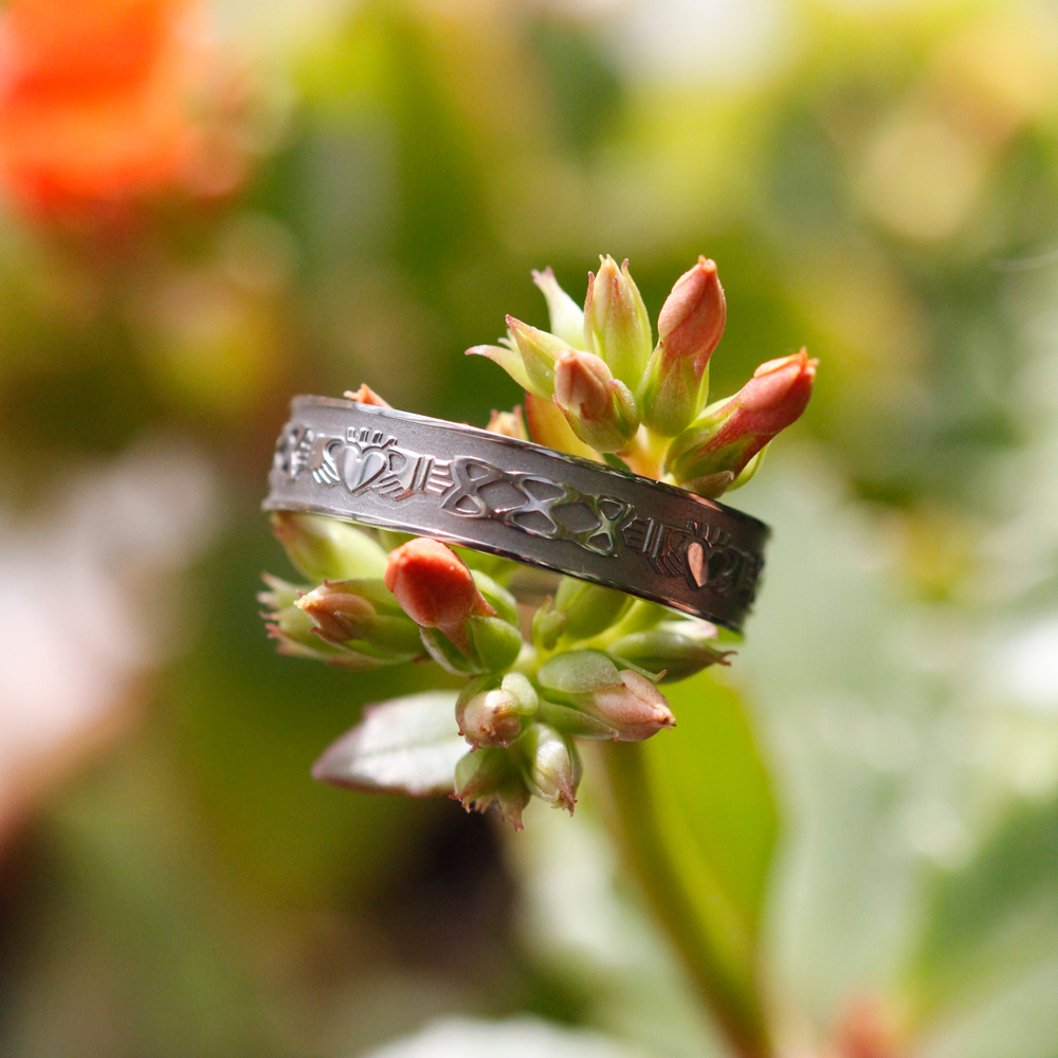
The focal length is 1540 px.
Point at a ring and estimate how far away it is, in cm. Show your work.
Location: (516, 503)
Opposite edges: (279, 439), (758, 570)
Apparent size = sqrt((758 - 279)^2 + (570 - 439)^2) = 497 px
True size ≈ 2.1 cm
Distance = focal length * true size / apparent size = 1540 * 2.1 / 497 = 6.5 cm
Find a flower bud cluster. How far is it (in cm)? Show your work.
Location: (582, 621)
Opposite edges: (408, 786), (722, 291)
Apparent size = sqrt((722 - 408)^2 + (786 - 291)^2) = 586 px
True size ≈ 2.5 cm
Distance = focal length * true size / apparent size = 1540 * 2.5 / 586 = 6.6 cm
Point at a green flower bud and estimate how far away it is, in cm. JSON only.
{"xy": [308, 633], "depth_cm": 6.9}
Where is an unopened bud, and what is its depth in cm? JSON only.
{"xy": [685, 350], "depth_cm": 6.4}
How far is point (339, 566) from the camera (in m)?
0.071
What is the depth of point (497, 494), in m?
0.065
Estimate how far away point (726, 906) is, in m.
0.086
